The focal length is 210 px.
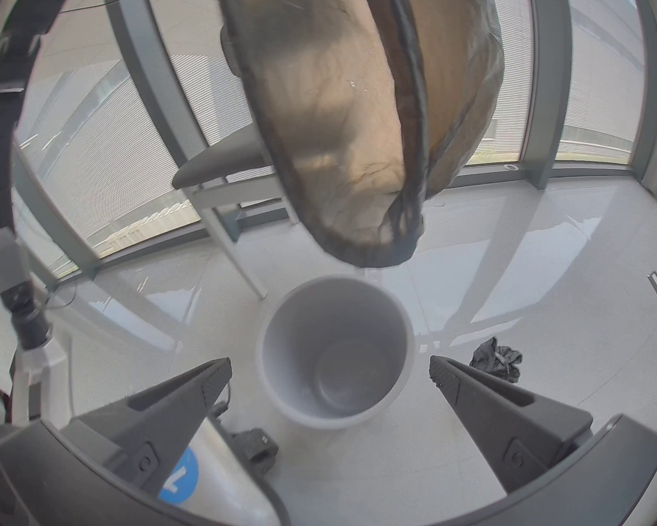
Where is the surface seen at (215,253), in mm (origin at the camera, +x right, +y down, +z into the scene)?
(-526, -40, 900)

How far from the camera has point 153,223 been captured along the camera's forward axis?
0.963 meters

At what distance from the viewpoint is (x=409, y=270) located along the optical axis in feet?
1.996

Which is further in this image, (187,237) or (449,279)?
(187,237)

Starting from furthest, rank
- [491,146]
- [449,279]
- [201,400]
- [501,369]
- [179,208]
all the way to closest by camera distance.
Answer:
[179,208] → [491,146] → [449,279] → [501,369] → [201,400]

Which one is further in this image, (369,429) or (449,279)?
(449,279)

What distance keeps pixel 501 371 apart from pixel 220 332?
745 millimetres

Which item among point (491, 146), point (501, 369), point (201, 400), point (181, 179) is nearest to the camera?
point (201, 400)

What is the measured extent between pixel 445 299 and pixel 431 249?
0.599 feet

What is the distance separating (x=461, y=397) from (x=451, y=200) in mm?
879

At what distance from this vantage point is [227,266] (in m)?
0.826

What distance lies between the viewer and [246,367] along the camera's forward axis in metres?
0.532

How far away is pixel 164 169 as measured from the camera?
741 millimetres

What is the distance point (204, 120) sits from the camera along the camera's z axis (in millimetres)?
626

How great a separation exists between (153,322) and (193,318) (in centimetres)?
25.7

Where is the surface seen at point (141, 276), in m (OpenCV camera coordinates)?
(-1.084, 0.089, 0.955)

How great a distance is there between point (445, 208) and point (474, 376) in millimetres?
820

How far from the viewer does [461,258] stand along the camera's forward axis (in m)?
0.585

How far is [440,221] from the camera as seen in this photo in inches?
27.68

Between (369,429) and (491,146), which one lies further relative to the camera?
(491,146)

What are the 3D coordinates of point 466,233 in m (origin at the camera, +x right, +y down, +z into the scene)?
(0.476, -0.100, 0.639)

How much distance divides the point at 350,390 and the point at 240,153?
1.717ft

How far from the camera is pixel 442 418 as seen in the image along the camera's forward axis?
0.351m
